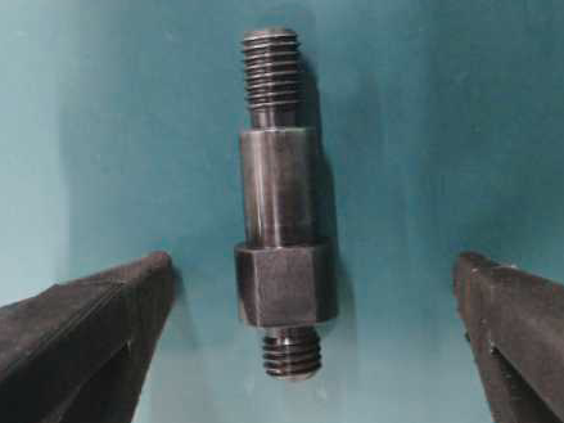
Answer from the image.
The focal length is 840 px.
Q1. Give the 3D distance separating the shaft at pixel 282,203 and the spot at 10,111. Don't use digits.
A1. six centimetres

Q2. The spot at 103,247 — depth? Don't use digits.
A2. seventeen centimetres

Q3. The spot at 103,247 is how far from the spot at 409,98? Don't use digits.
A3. seven centimetres

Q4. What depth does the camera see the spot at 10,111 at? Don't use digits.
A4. seventeen centimetres

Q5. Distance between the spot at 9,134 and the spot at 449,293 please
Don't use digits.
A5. nine centimetres

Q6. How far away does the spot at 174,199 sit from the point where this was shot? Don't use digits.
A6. seventeen centimetres

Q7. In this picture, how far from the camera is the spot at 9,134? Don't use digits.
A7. seventeen centimetres

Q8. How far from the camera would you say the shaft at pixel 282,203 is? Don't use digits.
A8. sixteen centimetres

